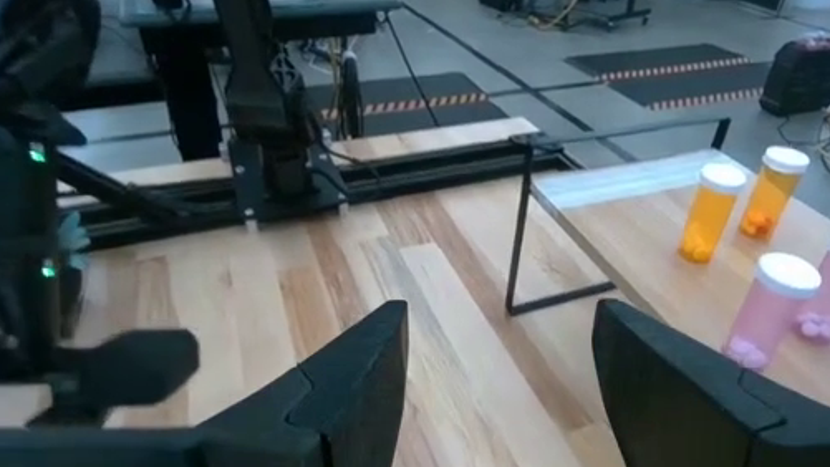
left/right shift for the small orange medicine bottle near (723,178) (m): 0.153 right
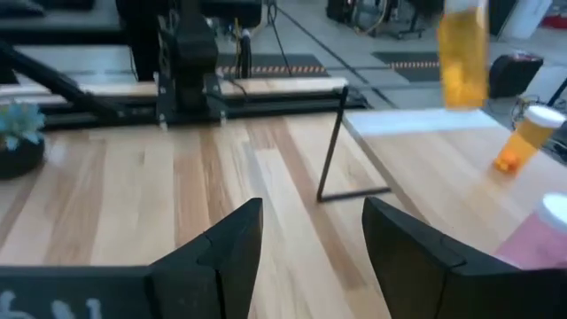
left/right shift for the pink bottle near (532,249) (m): 0.125 right
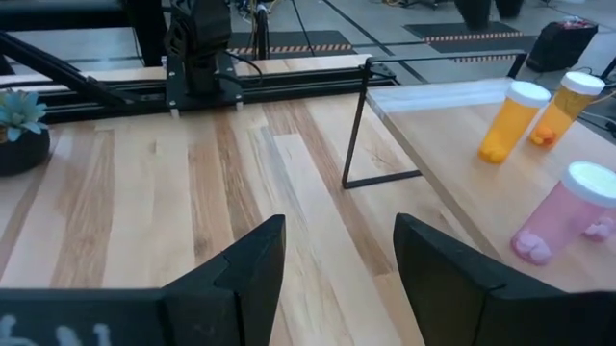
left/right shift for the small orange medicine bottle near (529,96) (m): 0.140 right
